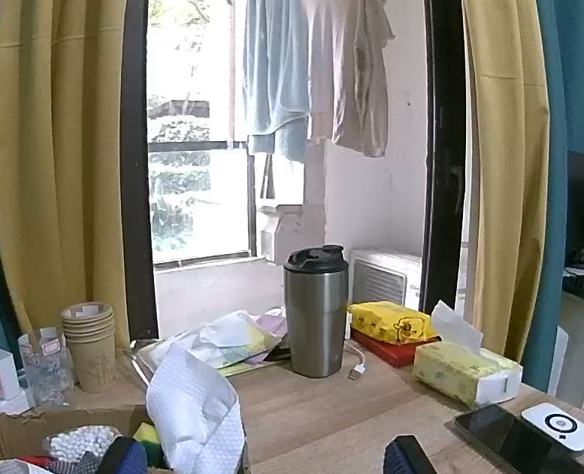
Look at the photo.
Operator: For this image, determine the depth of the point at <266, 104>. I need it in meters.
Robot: 1.642 m.
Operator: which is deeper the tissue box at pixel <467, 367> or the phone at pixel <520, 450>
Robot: The tissue box.
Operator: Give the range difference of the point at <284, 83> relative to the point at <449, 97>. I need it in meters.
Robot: 0.342 m.
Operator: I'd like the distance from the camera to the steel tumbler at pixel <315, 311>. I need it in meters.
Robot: 0.600 m.
